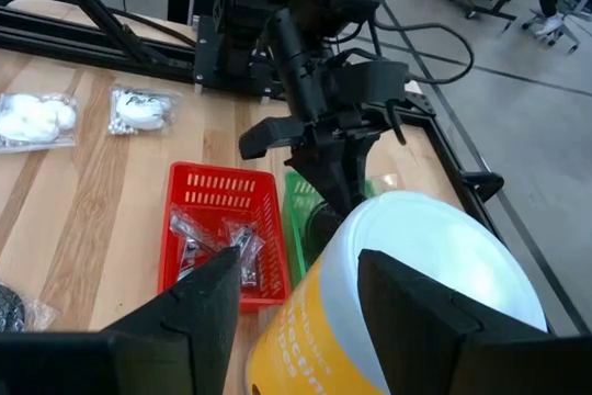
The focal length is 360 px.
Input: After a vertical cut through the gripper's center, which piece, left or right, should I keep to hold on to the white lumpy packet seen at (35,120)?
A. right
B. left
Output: B
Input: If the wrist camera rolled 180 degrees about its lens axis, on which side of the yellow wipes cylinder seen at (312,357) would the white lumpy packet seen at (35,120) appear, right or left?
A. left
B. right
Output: B
